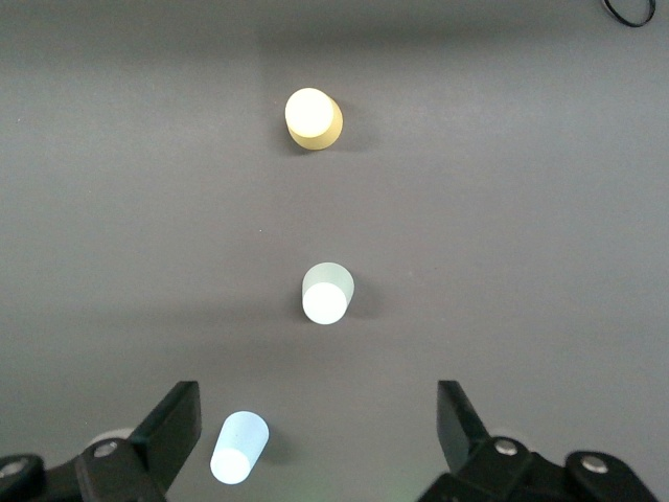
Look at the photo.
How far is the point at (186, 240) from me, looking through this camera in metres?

0.595 meters

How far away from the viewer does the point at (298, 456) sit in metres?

0.656 meters

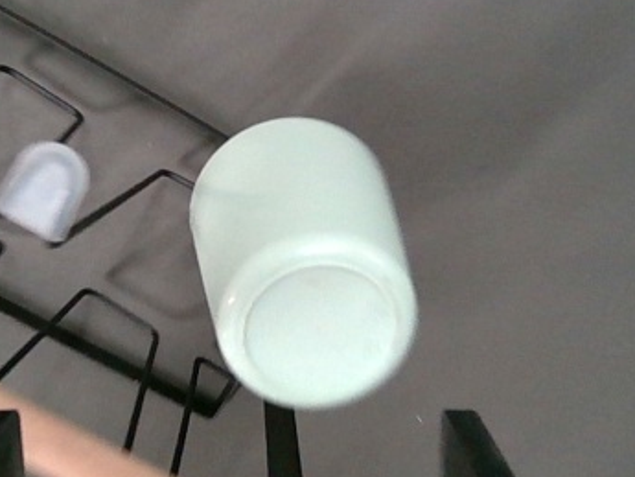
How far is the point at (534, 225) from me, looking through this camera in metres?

0.373 meters

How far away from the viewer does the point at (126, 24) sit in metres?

0.316 meters

